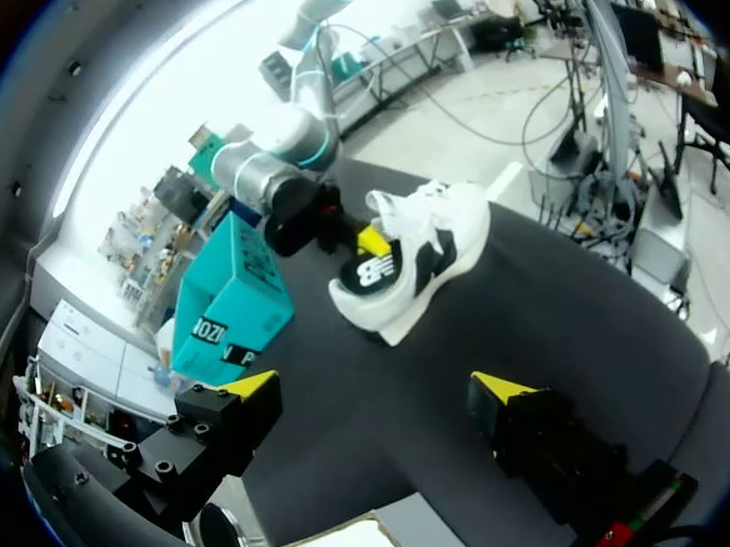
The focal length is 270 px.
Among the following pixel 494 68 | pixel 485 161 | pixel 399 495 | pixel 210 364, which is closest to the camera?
pixel 399 495

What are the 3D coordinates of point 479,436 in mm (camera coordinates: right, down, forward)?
(127, 184, 236)

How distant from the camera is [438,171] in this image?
1.810 m

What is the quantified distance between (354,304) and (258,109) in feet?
10.111

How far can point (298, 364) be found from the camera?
452mm

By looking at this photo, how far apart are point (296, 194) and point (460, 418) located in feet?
1.178

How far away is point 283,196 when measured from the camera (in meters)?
0.354

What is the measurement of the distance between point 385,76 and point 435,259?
3.618 meters

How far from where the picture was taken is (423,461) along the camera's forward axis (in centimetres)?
25.2

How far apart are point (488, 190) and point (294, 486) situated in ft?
5.513

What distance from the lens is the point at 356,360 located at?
388mm

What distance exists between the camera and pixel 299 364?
0.450m

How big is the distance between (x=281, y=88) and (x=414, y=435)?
2.921 m

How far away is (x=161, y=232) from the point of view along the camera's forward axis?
2.516 meters

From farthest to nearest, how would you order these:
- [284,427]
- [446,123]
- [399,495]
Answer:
1. [446,123]
2. [284,427]
3. [399,495]

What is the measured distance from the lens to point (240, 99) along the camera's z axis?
2250 millimetres

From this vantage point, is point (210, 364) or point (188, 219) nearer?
point (210, 364)

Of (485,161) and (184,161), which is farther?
(184,161)

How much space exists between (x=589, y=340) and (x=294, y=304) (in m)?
0.530

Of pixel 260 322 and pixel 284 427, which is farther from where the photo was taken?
pixel 260 322

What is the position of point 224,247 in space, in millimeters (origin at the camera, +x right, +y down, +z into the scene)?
(-446, -82, 751)

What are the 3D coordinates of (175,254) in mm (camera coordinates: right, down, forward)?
(-2101, -222, 2376)

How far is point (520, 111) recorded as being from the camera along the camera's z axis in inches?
65.79
